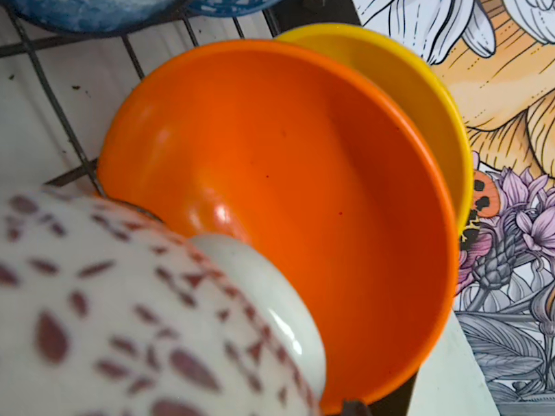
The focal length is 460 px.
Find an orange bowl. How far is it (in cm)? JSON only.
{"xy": [291, 192], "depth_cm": 16.4}
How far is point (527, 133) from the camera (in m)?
0.387
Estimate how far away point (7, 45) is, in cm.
13.4
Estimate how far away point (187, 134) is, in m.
0.146
